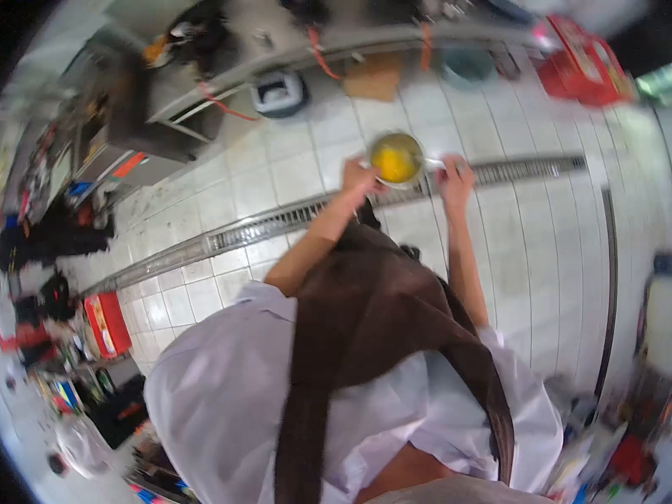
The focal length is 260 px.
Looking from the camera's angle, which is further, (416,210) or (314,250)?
(416,210)

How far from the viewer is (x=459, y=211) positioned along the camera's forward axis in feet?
1.522

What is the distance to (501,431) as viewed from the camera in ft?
0.458

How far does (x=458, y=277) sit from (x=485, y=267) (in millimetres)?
1215

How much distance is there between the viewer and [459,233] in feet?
1.512

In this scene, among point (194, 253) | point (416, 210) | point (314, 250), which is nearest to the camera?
point (314, 250)

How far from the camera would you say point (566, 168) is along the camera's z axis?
1281mm

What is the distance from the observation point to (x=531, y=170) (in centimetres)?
134.2

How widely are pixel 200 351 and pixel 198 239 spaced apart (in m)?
1.760

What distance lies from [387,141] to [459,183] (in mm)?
189

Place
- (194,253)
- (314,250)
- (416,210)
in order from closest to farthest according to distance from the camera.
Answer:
(314,250)
(416,210)
(194,253)

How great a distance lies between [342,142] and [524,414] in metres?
1.594

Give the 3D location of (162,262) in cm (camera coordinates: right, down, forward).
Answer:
(-140.4, 6.8, 174.5)

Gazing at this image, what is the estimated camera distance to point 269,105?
48.31 inches

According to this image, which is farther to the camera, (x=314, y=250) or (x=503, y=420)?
(x=314, y=250)

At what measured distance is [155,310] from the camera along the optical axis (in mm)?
1772

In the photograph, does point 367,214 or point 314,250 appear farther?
point 367,214

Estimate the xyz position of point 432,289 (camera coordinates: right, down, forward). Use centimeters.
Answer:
(11.4, 4.4, 28.7)

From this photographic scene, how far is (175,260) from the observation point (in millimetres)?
1711

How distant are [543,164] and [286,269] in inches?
75.19

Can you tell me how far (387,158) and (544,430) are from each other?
575mm

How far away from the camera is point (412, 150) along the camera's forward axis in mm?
536

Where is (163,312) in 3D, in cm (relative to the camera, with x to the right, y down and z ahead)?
(-146.7, 48.8, 178.5)
